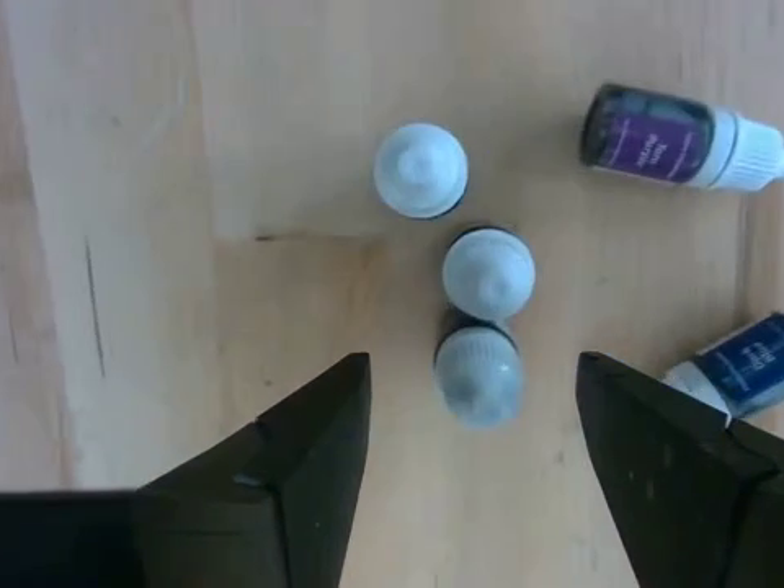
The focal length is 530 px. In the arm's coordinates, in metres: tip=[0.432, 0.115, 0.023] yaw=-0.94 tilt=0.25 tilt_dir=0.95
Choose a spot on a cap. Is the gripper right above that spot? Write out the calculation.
Cap: pixel (422, 155)
Where the gripper would land: (485, 380)
Error right in the image ~ -0.011 m
Error up in the image ~ 0.043 m
Image right, in the arm's axes = (cos(yaw), sin(yaw)) = (cos(-0.94), sin(-0.94)) = (0.590, -0.808)
Image up, in the arm's axes = (-sin(yaw), cos(yaw)) = (0.808, 0.590)
Move = error right * image right + error up * image up = -0.011 * (0.590, -0.808) + 0.043 * (0.808, 0.590) = (0.028, 0.034) m
New position = tip + move = (0.432, 0.115) + (0.028, 0.034) = (0.460, 0.149) m
Length of the move = sqrt(0.028**2 + 0.034**2) = 0.044 m
Lined up (within 0.02 m)? 0.044 >= 0.02, so no
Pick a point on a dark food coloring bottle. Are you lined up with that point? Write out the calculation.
Dark food coloring bottle: pixel (660, 138)
Where the gripper would land: (485, 380)
Error right in the image ~ 0.036 m
Error up in the image ~ 0.049 m
Image right, in the arm's axes = (cos(yaw), sin(yaw)) = (cos(-0.94), sin(-0.94)) = (0.590, -0.808)
Image up, in the arm's axes = (-sin(yaw), cos(yaw)) = (0.808, 0.590)
Move = error right * image right + error up * image up = 0.036 * (0.590, -0.808) + 0.049 * (0.808, 0.590) = (0.061, 0.000) m
New position = tip + move = (0.432, 0.115) + (0.061, 0.000) = (0.493, 0.115) m
Length of the move = sqrt(0.061**2 + 0.000**2) = 0.061 m
Lined up (within 0.02 m)? 0.061 >= 0.02, so no
